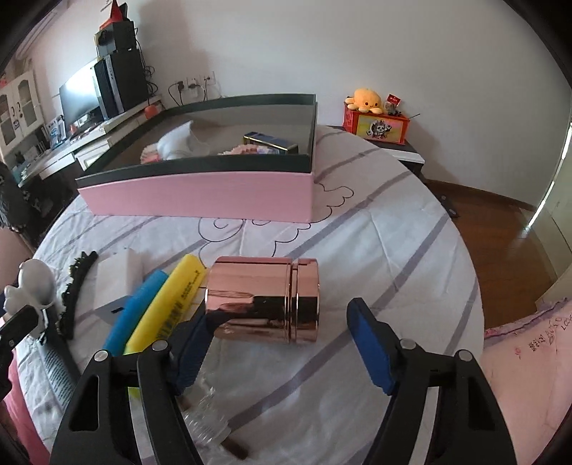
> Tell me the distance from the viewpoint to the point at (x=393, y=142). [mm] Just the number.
988
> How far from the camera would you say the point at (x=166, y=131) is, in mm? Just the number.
330
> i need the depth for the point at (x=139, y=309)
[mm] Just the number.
111
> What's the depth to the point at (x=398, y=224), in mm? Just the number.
169
